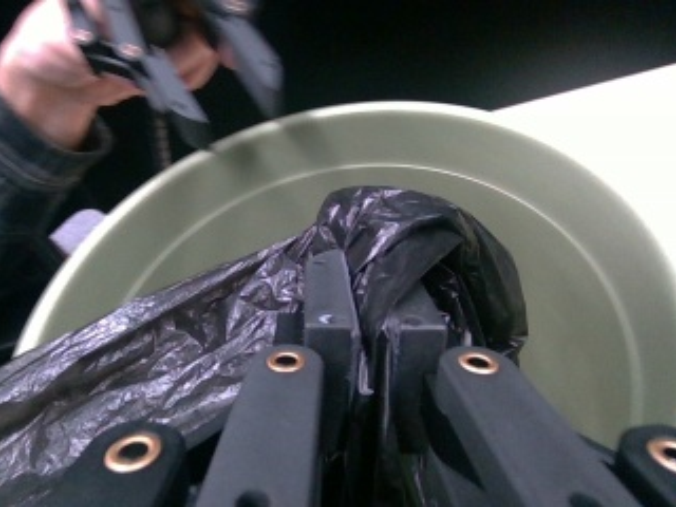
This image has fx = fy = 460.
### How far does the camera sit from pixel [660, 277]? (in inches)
Roughly 5.6 in.

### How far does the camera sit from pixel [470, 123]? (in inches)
Roughly 8.1 in.

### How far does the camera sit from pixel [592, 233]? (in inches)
Roughly 6.9 in.

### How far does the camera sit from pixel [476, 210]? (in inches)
Roughly 8.8 in.

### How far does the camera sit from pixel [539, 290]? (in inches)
Roughly 8.1 in.

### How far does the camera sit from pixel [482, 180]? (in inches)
Roughly 8.5 in.

